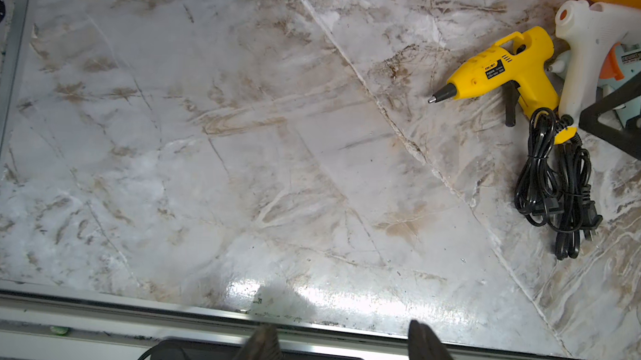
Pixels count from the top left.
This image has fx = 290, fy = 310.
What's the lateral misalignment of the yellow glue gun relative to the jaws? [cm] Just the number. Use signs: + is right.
14.4

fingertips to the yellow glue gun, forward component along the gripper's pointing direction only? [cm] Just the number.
22.8

